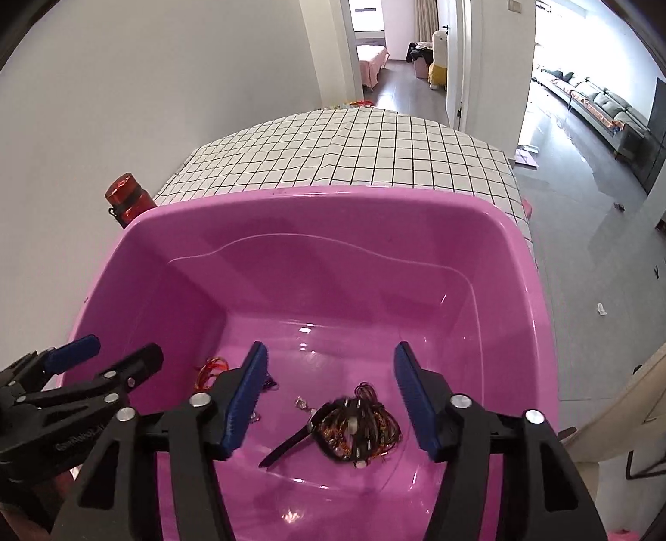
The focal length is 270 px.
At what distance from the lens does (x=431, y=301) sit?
24.2 cm

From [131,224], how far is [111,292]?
0.075 metres

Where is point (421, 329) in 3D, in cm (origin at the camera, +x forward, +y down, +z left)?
(28.5, 6.6, -10.0)

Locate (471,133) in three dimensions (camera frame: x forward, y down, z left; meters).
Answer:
(1.558, -1.019, -1.006)

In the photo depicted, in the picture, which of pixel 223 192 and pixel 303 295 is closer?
pixel 303 295

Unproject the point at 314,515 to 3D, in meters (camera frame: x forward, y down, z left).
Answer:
(0.193, 0.263, 0.019)

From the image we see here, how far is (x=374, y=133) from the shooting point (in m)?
0.596

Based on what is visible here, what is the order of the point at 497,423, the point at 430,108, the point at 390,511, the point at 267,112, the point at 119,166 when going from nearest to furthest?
the point at 497,423 → the point at 390,511 → the point at 119,166 → the point at 267,112 → the point at 430,108

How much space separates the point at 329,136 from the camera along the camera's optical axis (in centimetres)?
61.2

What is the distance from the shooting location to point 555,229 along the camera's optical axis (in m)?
1.256

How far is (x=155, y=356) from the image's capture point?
5.11 inches

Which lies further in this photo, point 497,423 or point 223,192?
point 223,192

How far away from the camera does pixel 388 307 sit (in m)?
0.269

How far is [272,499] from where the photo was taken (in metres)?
0.208

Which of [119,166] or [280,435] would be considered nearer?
[280,435]

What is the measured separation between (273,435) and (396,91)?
11.768 feet

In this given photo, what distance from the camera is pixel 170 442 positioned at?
0.052m

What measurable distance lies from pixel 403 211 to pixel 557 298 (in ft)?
4.632

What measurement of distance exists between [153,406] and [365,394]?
248 mm

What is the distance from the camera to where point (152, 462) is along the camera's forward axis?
54 mm

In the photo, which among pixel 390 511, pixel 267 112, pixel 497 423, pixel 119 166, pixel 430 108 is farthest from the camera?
pixel 430 108

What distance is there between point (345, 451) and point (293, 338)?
0.150 meters

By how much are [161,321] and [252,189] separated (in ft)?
1.163
